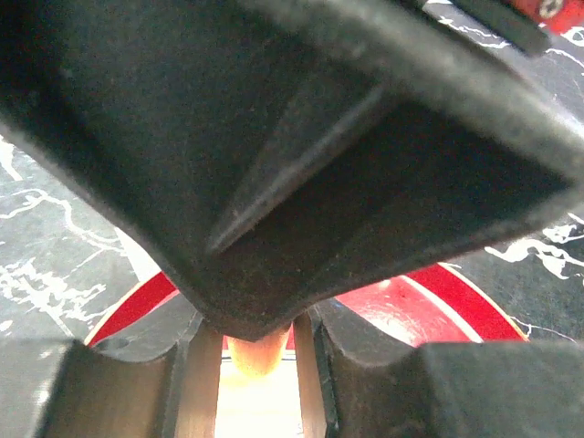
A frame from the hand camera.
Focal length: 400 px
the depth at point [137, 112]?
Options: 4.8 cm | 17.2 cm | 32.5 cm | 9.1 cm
4.8 cm
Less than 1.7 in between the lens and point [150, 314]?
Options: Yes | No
No
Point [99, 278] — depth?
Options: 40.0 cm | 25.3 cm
25.3 cm
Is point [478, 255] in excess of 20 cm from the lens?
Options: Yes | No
Yes
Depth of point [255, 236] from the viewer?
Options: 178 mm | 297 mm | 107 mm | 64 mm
64 mm
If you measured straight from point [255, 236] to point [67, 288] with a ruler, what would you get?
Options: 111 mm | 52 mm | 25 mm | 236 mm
236 mm
